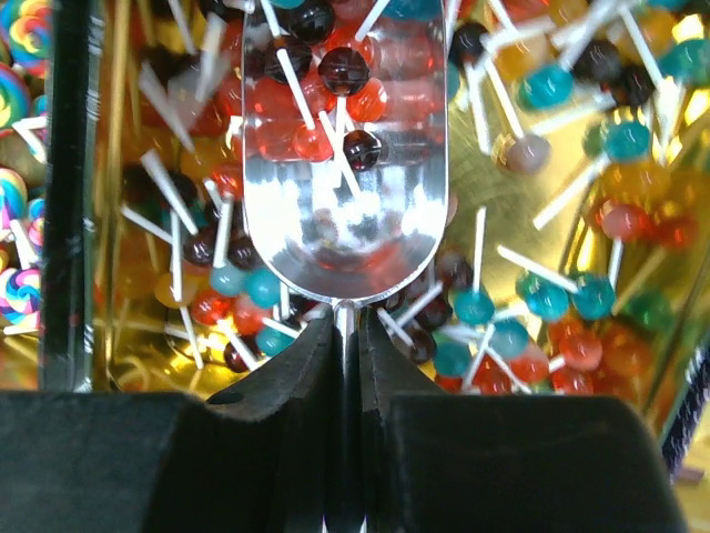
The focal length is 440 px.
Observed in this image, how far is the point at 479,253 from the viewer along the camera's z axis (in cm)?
15.6

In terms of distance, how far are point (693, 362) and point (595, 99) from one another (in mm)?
84

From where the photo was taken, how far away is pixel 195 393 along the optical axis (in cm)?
16.1

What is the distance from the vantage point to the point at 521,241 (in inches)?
6.10

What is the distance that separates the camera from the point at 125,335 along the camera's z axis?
0.477ft

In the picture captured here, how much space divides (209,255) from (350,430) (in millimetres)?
92

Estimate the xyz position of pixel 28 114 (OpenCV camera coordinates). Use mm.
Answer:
(-118, -52, 152)

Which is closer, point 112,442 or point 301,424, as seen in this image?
point 112,442

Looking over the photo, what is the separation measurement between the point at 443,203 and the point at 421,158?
1.5 cm

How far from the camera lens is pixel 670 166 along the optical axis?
0.464ft

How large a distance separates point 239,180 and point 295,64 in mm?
45

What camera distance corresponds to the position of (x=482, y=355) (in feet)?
0.531

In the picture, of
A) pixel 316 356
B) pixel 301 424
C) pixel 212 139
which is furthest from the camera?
pixel 212 139

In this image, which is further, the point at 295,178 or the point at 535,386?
the point at 535,386

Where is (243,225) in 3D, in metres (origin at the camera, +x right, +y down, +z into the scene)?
(-0.043, -0.014, 0.157)

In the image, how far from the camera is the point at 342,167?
12.5cm

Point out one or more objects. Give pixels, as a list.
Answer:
- clear plastic scoop (302, 228)

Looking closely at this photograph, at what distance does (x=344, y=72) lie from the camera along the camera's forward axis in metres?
0.123
